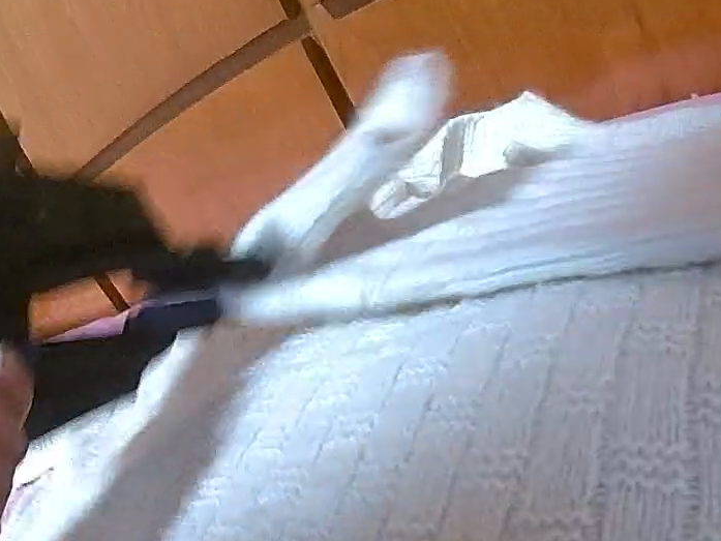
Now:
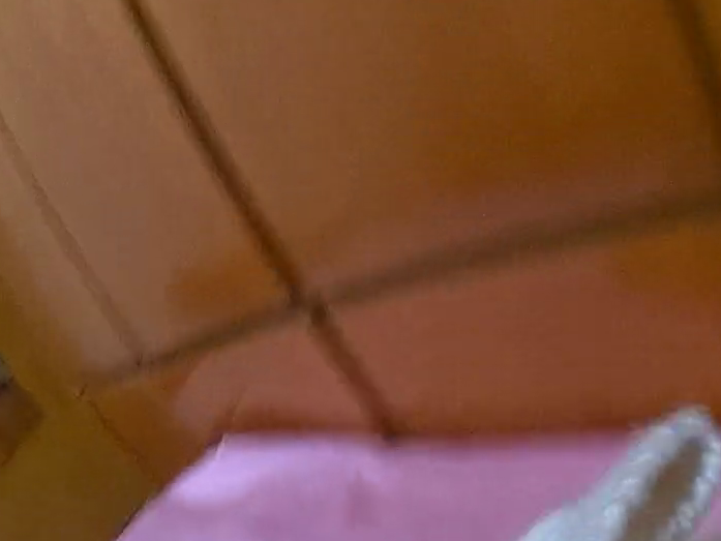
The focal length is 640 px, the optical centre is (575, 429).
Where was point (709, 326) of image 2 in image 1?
[290, 135]
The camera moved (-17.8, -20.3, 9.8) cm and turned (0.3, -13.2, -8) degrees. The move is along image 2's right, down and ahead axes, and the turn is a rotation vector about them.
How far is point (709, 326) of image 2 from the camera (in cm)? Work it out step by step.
Match in image 1: (290, 135)
Lens distortion: too large to triangulate
Depth by eye ≈ 40.1 cm
